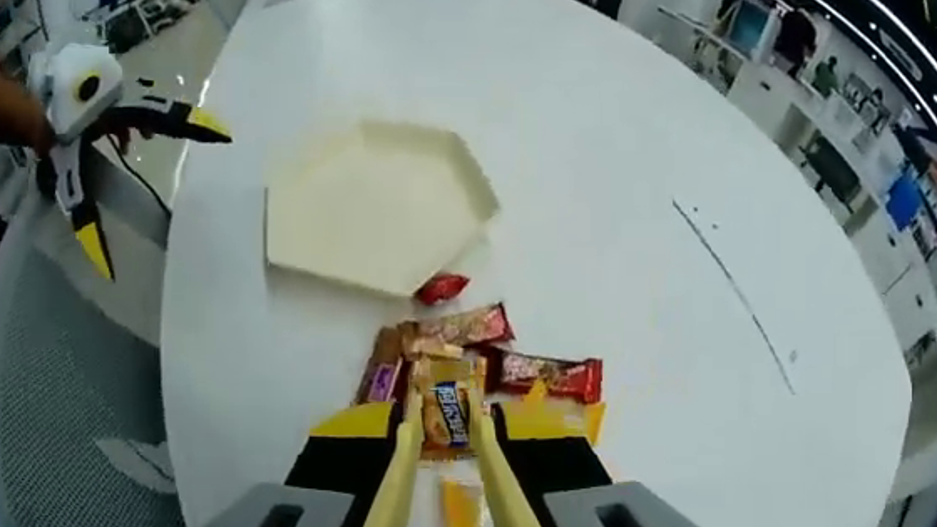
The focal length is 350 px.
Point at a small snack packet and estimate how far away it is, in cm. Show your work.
Pixel: (484, 325)
Edges: (433, 337), (507, 320)
Apparent span = sqrt((507 - 433)^2 + (337 - 320)^2) = 76 px
Actual span ≈ 5.6 cm
Depth = focal length * actual span / apparent span = 350 * 5.6 / 76 = 25.8 cm
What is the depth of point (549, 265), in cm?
31.1
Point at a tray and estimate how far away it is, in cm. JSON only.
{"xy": [384, 199], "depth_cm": 33.4}
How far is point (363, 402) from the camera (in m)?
0.212
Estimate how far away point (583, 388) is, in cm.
23.3
